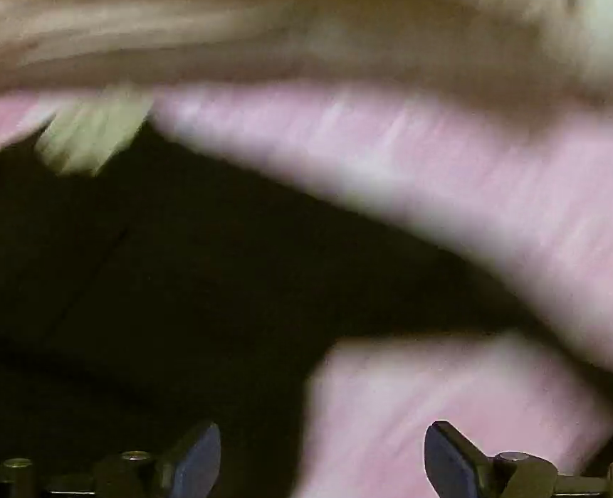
1. Estimate the true distance between pixel 94,242 and pixel 500,425. Use a full sentence.
The straight-line distance between pixel 94,242 and pixel 500,425 is 11.7 in.
2. Out of pixel 222,249 and pixel 280,403, which is closer in? Use a full sentence.
Comparing how far pixel 222,249 and pixel 280,403 are from the camera, the nearer is pixel 280,403.
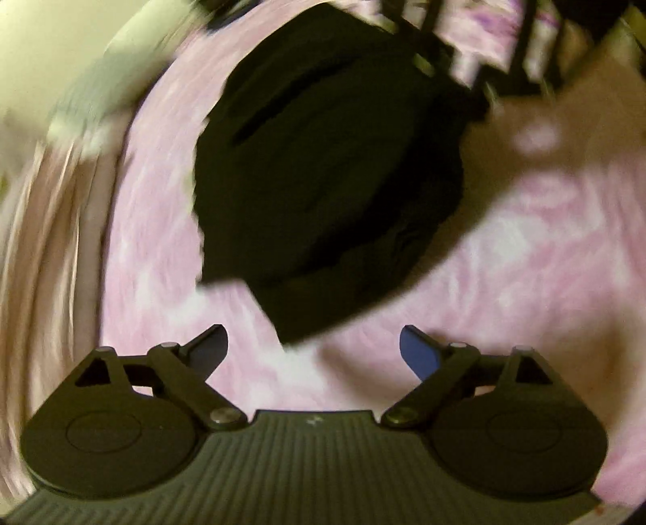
3. Estimate the true distance between pixel 131,343 and pixel 519,409. Use a full sentence.
The straight-line distance between pixel 131,343 and pixel 519,409 is 15.4 in.
4. Out of pixel 83,314 and pixel 299,484, which is closer in? Use a full sentence.
Comparing how far pixel 83,314 and pixel 299,484 are from the camera, the nearer is pixel 299,484.
